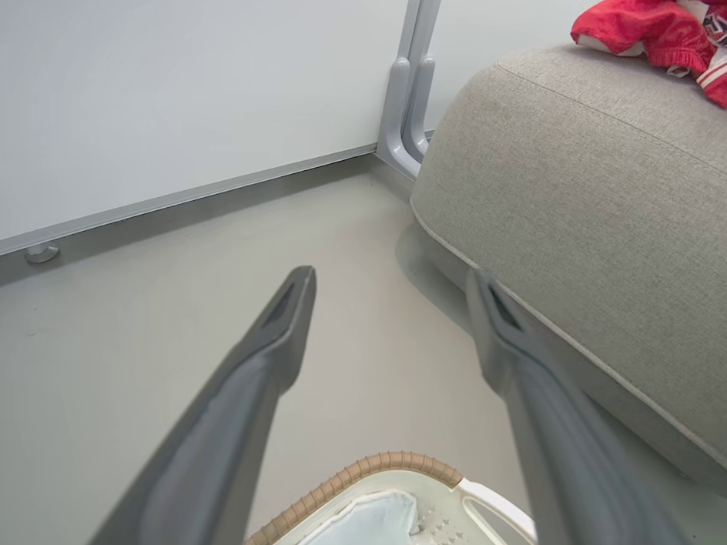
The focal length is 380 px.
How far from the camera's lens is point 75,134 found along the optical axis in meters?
0.404

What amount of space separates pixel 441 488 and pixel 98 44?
0.505 m

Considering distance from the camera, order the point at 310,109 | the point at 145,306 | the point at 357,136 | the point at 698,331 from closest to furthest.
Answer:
the point at 698,331
the point at 145,306
the point at 310,109
the point at 357,136

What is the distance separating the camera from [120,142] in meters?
0.440

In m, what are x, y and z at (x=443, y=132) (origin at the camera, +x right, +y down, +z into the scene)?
(0.100, -0.173, 0.452)

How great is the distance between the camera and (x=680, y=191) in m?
0.298

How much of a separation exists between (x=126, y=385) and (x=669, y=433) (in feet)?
1.911

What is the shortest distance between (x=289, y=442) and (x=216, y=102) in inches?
16.52

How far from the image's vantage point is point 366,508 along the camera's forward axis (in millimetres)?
280

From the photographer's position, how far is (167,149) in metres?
0.482

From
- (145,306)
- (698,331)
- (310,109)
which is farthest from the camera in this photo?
(310,109)

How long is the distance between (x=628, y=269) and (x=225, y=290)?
1.561ft

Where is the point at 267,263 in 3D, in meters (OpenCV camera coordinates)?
(-0.142, -0.015, 0.576)

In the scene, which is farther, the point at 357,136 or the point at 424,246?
the point at 357,136

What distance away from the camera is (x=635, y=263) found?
33.1cm

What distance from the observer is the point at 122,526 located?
0.053 m

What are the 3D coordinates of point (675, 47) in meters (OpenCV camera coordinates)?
(0.304, -0.220, 0.334)

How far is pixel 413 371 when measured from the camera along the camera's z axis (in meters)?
0.489

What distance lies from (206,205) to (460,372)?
0.486 meters

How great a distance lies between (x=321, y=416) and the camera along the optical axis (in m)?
0.432

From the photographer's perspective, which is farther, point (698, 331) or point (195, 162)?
point (195, 162)

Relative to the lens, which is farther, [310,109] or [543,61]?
[310,109]

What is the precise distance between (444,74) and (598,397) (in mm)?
640
